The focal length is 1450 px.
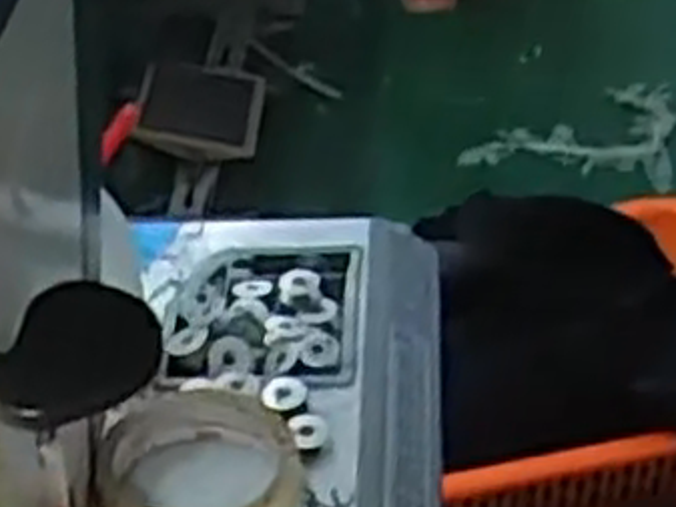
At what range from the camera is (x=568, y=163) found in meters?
2.195

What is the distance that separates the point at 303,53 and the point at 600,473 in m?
1.193

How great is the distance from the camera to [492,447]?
1449mm

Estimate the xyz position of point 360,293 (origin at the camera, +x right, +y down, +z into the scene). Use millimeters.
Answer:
(12, 21, 771)

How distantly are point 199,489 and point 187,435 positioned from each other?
3.1cm

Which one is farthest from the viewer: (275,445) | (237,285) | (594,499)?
(594,499)

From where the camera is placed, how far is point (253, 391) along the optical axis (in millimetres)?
703

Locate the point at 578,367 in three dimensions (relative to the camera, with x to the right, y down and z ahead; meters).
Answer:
(0.247, 0.118, 1.500)

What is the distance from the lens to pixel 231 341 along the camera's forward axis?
28.12 inches

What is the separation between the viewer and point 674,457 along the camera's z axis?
1.483m

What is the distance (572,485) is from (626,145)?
841mm

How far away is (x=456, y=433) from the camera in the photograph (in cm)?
145.4

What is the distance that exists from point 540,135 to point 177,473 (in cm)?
166.6

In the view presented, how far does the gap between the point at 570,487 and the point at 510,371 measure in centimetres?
13.9

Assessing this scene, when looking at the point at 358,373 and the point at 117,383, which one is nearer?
the point at 117,383

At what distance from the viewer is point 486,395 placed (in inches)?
58.38

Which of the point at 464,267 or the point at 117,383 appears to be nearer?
the point at 117,383

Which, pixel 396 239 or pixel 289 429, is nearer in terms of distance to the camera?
pixel 289 429

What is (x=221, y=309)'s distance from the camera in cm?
75.2

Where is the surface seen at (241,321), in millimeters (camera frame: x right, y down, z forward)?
(-50, 35, 746)

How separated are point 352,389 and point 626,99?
174.7 centimetres

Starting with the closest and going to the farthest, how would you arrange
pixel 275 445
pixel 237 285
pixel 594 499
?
pixel 275 445 → pixel 237 285 → pixel 594 499

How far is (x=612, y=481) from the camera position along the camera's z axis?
4.958 ft
